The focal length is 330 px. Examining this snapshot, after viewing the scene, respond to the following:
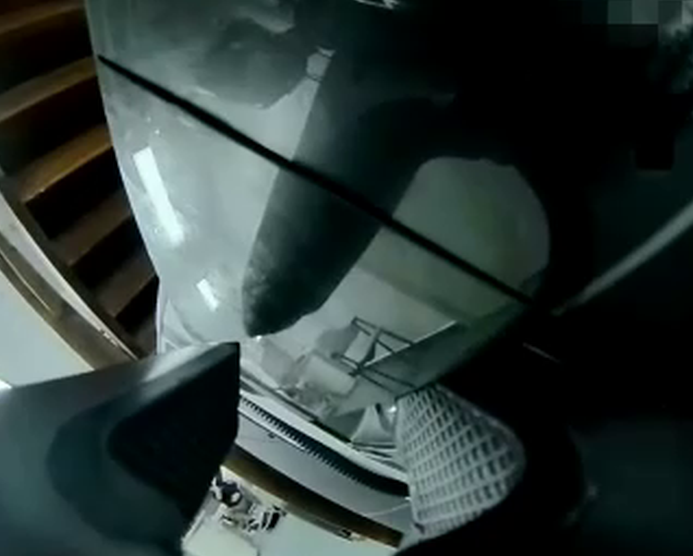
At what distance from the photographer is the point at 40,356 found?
135.3 centimetres

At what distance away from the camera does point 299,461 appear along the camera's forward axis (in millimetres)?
667

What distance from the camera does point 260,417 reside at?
601 mm

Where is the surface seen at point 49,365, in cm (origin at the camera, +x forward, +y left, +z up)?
(136.9, 150.5, -54.8)

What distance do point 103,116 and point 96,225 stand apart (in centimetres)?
46.8

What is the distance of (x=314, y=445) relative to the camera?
593 mm

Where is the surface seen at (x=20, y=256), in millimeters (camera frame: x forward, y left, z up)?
(1094, 1441, 4)

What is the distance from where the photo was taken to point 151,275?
132.4 cm

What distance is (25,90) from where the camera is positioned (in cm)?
71.4

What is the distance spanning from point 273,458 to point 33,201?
43.25 inches

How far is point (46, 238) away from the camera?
88.6 centimetres

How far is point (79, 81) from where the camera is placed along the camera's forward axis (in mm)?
833

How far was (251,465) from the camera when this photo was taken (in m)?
1.38

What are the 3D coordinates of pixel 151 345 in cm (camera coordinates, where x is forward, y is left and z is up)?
(137.0, 86.0, -33.9)
